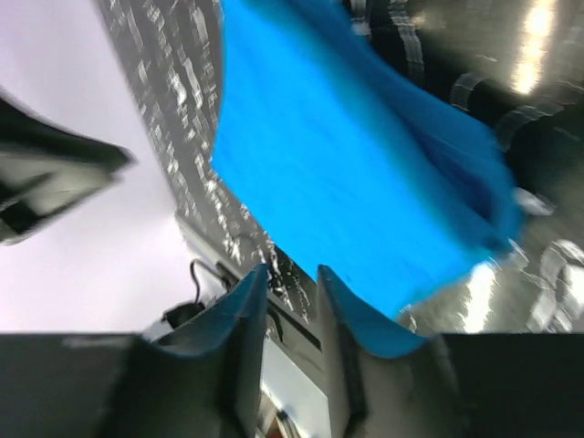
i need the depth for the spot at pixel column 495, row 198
Around 17.2 centimetres.
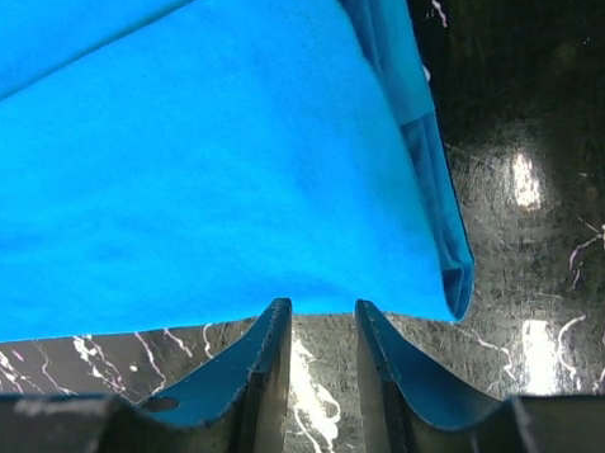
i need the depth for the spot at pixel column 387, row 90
Around 13.7 centimetres.
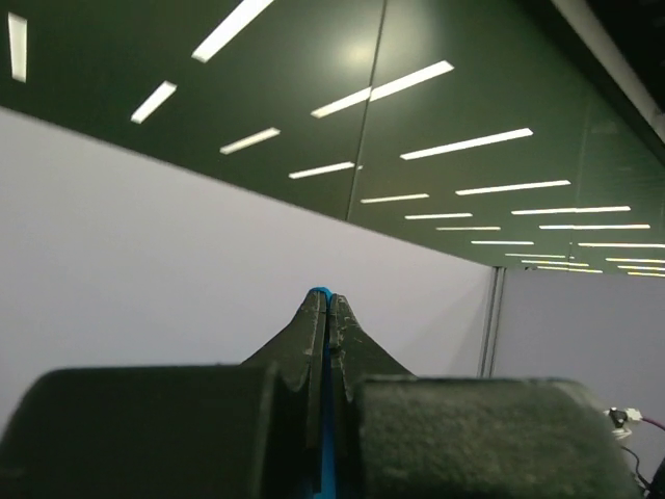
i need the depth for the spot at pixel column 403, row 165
Around 104.6 centimetres.
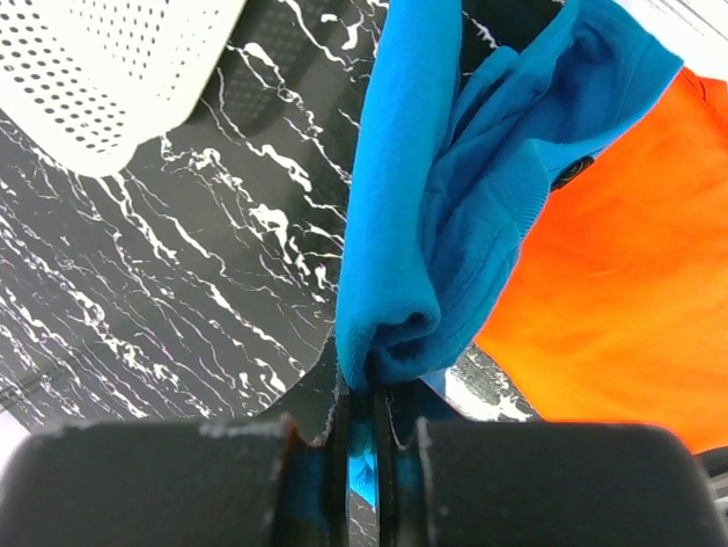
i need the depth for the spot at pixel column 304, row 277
Around 40.5 centimetres.
